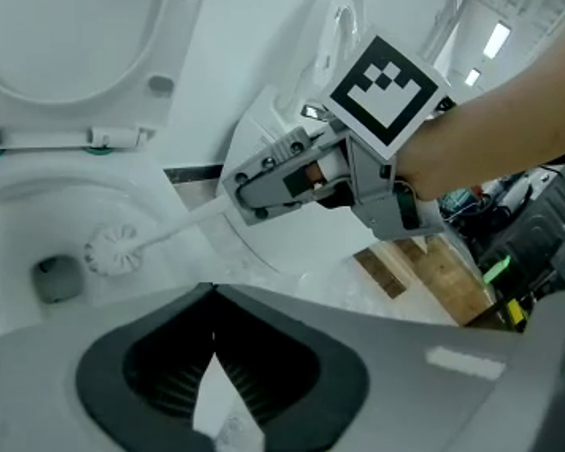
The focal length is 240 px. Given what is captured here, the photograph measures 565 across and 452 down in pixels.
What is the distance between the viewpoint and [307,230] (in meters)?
0.83

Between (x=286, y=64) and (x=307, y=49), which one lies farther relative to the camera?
(x=286, y=64)

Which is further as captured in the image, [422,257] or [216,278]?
[422,257]

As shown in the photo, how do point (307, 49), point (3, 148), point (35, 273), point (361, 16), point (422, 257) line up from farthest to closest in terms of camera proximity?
1. point (422, 257)
2. point (361, 16)
3. point (307, 49)
4. point (35, 273)
5. point (3, 148)

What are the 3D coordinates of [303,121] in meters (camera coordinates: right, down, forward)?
(0.082, -0.335, 0.748)

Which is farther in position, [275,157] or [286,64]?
[286,64]

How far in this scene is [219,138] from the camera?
86.1cm

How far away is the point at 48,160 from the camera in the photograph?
0.21m

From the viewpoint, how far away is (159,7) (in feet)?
0.61

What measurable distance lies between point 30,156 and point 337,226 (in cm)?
78.7

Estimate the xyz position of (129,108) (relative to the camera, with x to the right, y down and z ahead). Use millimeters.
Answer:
(-210, -162, 260)

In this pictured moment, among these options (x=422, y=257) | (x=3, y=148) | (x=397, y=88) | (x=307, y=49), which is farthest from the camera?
(x=422, y=257)

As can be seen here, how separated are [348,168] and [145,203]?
28.4cm

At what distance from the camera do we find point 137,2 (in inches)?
6.68

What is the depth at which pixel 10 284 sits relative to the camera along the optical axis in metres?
0.21

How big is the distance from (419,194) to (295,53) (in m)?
0.65

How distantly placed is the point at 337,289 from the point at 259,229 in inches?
19.58

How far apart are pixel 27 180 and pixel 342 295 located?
1169mm

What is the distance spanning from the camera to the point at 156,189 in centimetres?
32.1

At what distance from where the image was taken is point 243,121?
2.601 feet

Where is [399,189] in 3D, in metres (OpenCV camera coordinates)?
(0.091, -0.025, 0.188)

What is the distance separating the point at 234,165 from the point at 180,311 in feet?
2.71

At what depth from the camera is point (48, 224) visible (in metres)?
0.26
